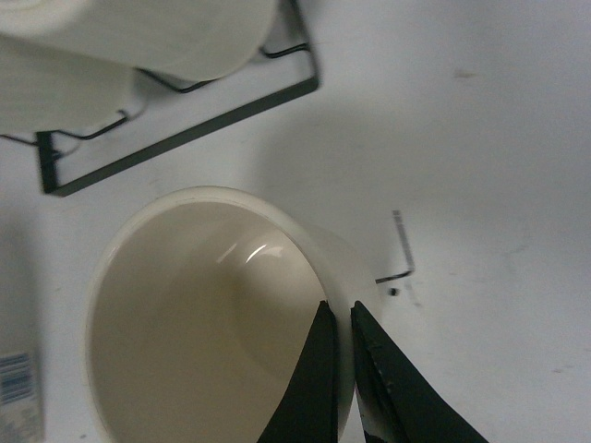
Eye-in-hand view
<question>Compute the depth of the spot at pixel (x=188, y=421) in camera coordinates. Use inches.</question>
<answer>5.2 in</answer>
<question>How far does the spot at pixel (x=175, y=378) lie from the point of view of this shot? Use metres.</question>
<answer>0.142 m</answer>
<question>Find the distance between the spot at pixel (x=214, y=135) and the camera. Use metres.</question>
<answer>0.252 m</answer>
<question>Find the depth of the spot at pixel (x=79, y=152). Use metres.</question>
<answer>0.288 m</answer>
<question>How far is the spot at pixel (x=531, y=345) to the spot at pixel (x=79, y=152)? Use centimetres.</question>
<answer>32.8 cm</answer>
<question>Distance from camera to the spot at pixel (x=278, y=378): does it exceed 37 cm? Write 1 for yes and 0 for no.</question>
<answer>0</answer>
